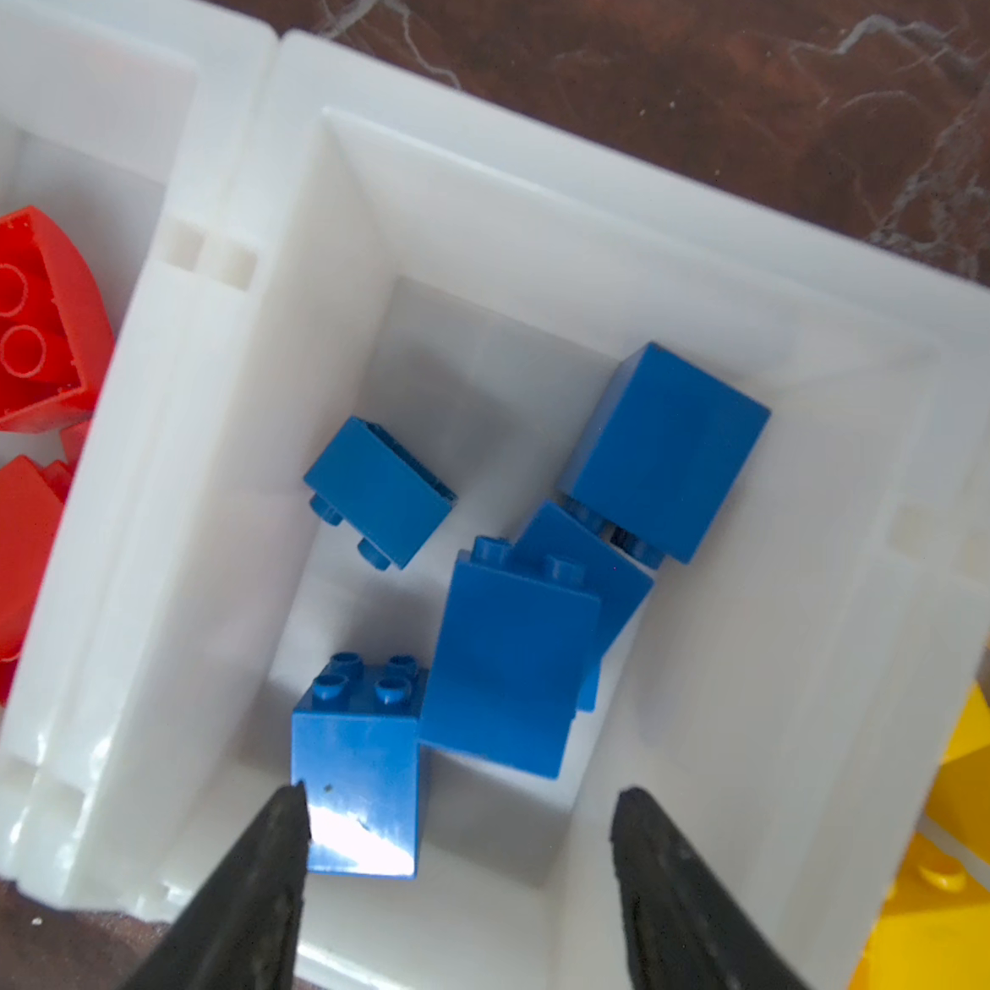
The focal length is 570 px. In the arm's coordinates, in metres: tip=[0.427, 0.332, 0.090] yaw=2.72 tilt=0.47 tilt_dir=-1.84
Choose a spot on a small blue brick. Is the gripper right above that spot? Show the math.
Small blue brick: pixel (358, 768)
Where the gripper would land: (470, 738)
Gap right in the picture ≈ -0.028 m
Gap up in the picture ≈ -0.014 m
Picture right, in the arm's axes = (cos(yaw), sin(yaw)) = (cos(2.72), sin(2.72)) = (-0.912, 0.409)
Picture up, in the arm's axes = (-sin(yaw), cos(yaw)) = (-0.409, -0.912)
Move = gap right · picture right + gap up · picture up = -0.028 · (-0.912, 0.409) + (-0.014) · (-0.409, -0.912) = (0.031, 0.001) m
Target = tip + move = (0.427, 0.332) + (0.031, 0.001) = (0.458, 0.333) m
Length of the move = √(0.031² + 0.001²) = 0.031 m
Lined up (within 0.02 m)? 0.031 ≥ 0.02, so no
